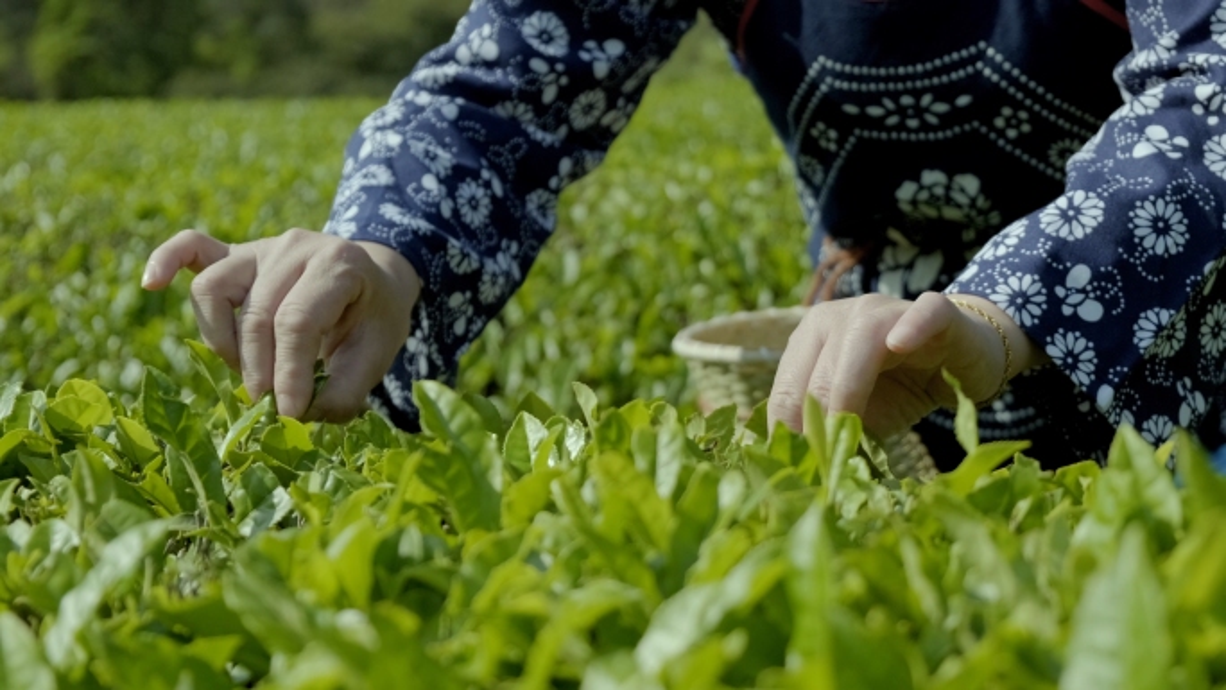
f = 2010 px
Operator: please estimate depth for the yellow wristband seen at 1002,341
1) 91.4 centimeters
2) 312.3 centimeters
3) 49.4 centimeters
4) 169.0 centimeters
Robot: 1)
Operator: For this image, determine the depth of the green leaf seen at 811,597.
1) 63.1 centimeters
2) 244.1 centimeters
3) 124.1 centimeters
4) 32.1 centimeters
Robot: 1)
